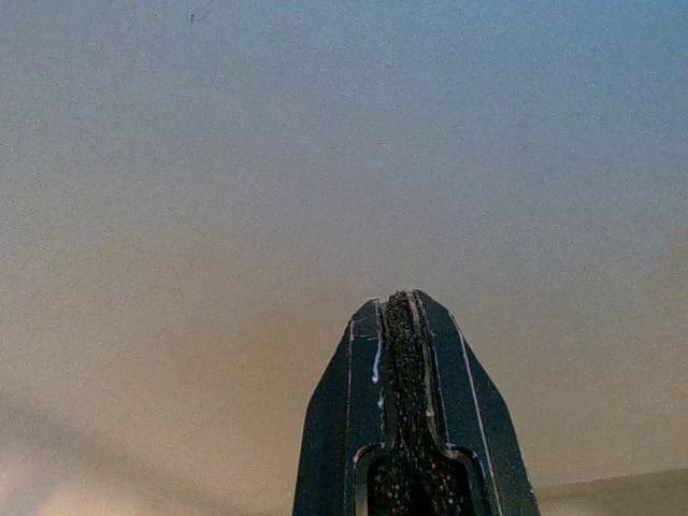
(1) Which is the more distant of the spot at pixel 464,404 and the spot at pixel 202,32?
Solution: The spot at pixel 202,32.
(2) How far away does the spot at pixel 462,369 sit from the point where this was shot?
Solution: 76 mm.
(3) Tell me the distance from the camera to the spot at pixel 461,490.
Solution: 62 mm.
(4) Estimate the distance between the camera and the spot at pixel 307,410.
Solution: 75 mm.
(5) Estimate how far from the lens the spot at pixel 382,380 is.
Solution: 73 mm.
